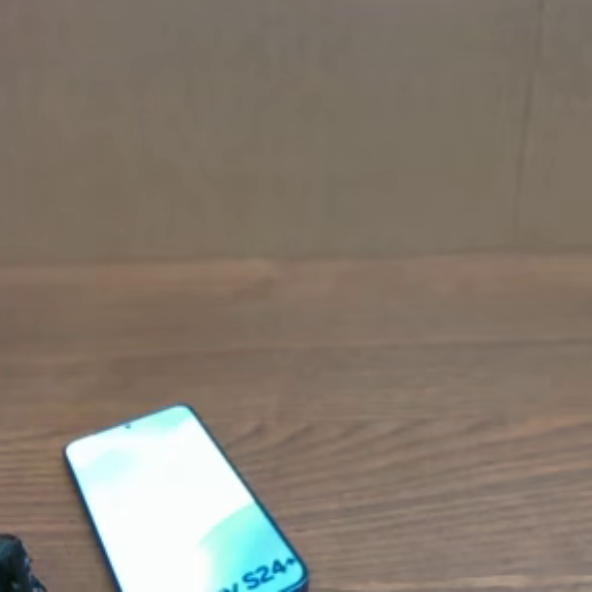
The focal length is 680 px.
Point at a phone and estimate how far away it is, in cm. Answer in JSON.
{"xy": [205, 564], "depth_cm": 30.0}
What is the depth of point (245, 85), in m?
0.55
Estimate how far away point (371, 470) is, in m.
0.37
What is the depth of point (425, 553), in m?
0.32
